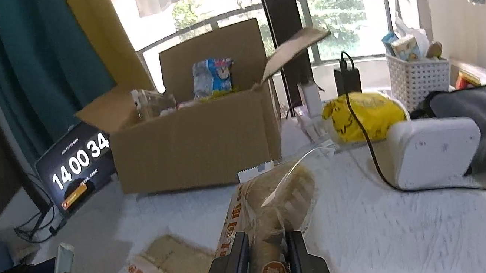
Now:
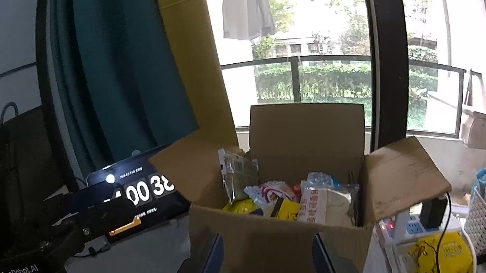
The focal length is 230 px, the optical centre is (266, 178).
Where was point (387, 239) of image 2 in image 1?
[306, 121]
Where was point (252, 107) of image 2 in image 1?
[160, 54]
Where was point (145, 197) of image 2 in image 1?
[85, 163]
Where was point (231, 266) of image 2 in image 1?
[152, 176]
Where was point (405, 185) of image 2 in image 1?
[290, 52]
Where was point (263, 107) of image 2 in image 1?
[168, 50]
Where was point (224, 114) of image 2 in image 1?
[136, 65]
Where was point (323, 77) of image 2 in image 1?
hidden
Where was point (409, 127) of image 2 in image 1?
hidden
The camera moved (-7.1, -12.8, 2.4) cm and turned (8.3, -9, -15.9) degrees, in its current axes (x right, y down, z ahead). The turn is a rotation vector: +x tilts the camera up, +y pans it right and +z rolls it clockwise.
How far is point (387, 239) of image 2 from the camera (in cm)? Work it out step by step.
In image 1: (306, 121)
Lens distortion: too large to triangulate
Depth ≈ 36.6 cm
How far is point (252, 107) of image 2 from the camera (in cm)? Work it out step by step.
In image 1: (160, 54)
Lens distortion: too large to triangulate
Depth ≈ 52.8 cm
